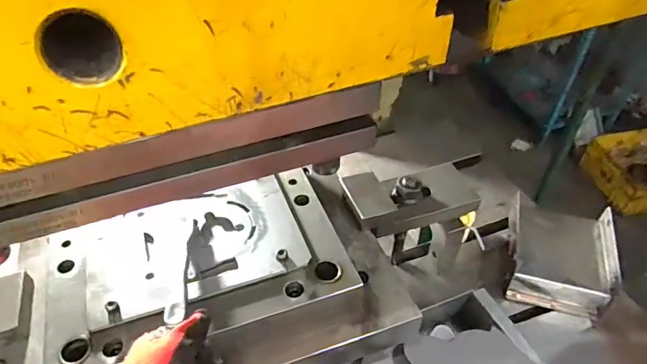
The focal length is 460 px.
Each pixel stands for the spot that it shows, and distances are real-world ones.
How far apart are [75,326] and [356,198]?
362mm

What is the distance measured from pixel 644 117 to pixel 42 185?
9.348ft

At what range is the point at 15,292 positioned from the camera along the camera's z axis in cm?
50.4

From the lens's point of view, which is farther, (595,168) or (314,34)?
(595,168)

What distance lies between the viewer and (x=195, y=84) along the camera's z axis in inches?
6.55

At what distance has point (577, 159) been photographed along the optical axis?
8.007 feet

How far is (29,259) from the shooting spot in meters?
0.57

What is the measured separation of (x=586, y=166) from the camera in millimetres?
2448

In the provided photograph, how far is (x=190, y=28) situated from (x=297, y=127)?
16.8 centimetres

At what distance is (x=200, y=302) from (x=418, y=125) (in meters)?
1.84

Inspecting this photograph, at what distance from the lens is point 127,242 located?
52.0 centimetres

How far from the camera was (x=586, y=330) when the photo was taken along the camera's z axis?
657 millimetres

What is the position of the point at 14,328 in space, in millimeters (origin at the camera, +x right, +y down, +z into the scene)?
(-335, 158, 474)

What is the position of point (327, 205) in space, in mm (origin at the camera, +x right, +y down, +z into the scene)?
(5, 32, 629)

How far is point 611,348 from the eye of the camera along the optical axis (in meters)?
0.63

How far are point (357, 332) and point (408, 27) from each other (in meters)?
0.38

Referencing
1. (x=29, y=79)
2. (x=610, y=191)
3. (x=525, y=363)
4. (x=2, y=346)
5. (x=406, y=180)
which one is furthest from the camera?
(x=610, y=191)

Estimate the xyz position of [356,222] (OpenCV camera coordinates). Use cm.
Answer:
(4.2, 5.3, 60.3)

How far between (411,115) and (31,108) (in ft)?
6.80

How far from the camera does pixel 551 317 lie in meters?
0.69

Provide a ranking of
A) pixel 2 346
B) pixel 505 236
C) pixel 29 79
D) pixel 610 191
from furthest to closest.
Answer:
pixel 610 191
pixel 505 236
pixel 2 346
pixel 29 79

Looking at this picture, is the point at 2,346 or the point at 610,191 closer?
the point at 2,346

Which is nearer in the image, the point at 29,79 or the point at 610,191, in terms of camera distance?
the point at 29,79
